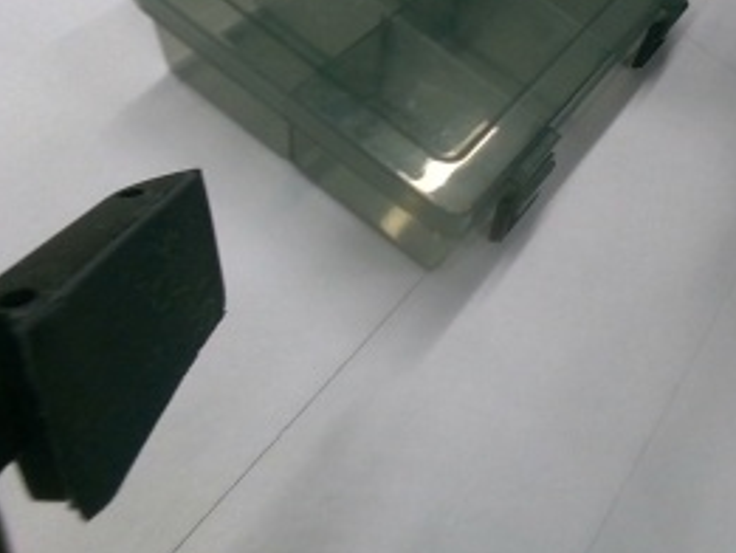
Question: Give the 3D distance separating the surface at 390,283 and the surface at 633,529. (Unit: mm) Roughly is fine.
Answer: The distance of the surface at 390,283 from the surface at 633,529 is about 109 mm.

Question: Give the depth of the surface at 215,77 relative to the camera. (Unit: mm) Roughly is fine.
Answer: In this image, the depth of the surface at 215,77 is roughly 213 mm.

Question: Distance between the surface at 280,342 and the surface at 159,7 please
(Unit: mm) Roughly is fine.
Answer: A string stretched from the surface at 280,342 to the surface at 159,7 would measure 112 mm.

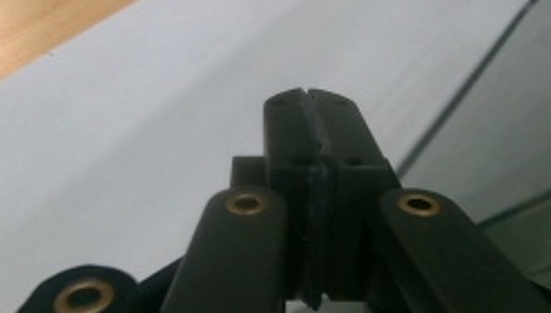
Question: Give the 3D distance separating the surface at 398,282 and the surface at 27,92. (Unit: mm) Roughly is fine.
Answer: The distance of the surface at 398,282 from the surface at 27,92 is about 194 mm.

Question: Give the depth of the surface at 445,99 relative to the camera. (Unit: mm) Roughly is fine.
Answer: In this image, the depth of the surface at 445,99 is roughly 251 mm.

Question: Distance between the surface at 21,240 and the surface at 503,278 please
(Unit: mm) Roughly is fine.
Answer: A string stretched from the surface at 21,240 to the surface at 503,278 would measure 169 mm.

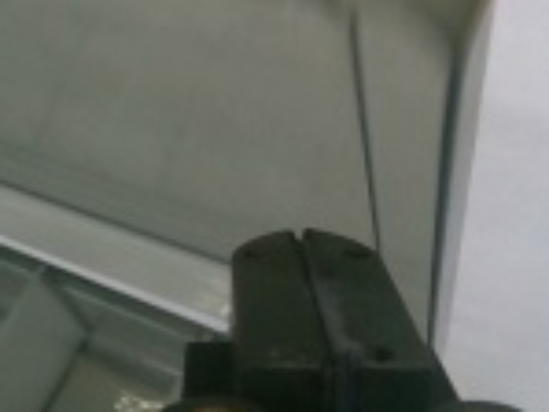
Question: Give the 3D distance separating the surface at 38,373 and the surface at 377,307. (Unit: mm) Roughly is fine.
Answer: The distance of the surface at 38,373 from the surface at 377,307 is about 145 mm.

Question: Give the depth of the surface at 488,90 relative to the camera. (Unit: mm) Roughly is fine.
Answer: In this image, the depth of the surface at 488,90 is roughly 267 mm.

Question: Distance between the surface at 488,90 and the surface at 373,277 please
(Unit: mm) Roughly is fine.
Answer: A string stretched from the surface at 488,90 to the surface at 373,277 would measure 177 mm.

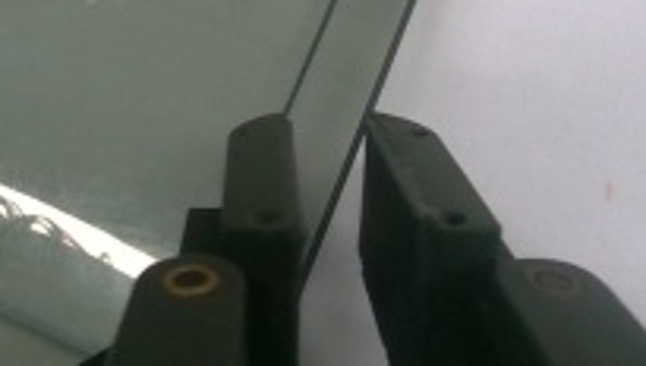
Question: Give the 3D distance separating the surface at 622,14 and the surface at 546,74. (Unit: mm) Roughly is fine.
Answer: The distance of the surface at 622,14 from the surface at 546,74 is about 18 mm.

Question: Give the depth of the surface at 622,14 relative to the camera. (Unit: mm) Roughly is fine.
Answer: In this image, the depth of the surface at 622,14 is roughly 133 mm.

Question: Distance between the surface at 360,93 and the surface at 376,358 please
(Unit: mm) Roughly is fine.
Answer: A string stretched from the surface at 360,93 to the surface at 376,358 would measure 48 mm.

